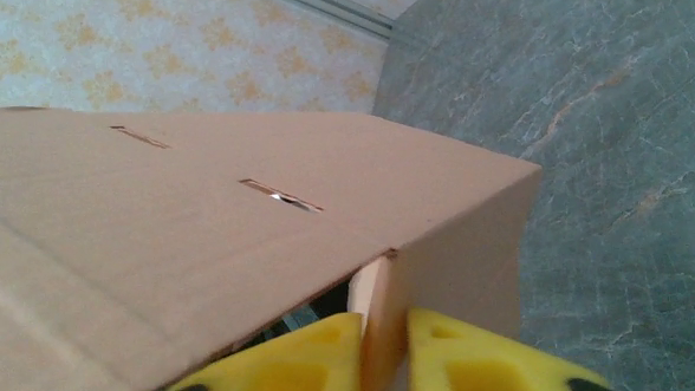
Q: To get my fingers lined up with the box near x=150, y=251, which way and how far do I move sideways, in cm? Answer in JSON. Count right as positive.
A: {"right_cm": -3.5}
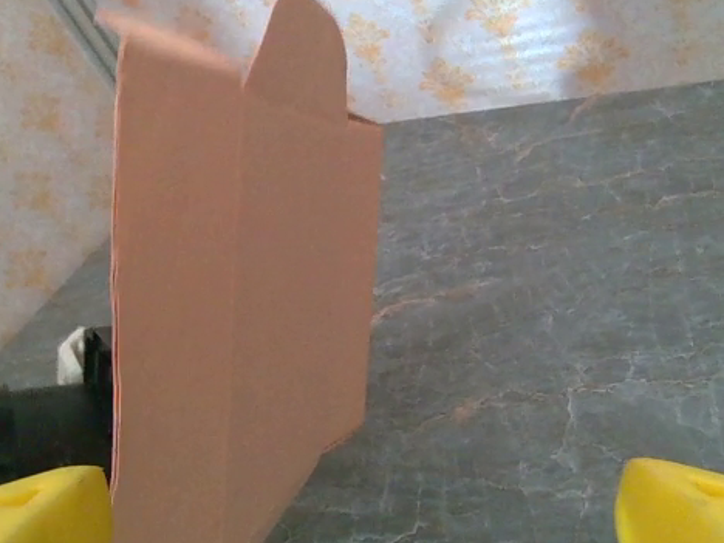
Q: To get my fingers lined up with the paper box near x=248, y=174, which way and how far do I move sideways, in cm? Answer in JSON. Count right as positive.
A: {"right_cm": -3.2}
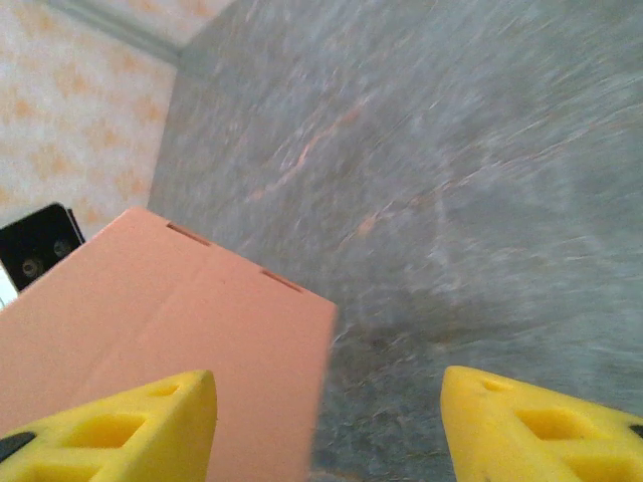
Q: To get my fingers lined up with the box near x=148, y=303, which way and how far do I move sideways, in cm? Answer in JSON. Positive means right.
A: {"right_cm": -6.1}
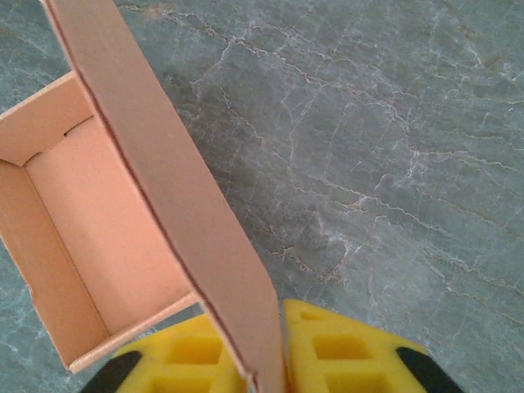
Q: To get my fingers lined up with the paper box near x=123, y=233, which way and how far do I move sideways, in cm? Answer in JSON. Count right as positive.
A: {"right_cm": -9.5}
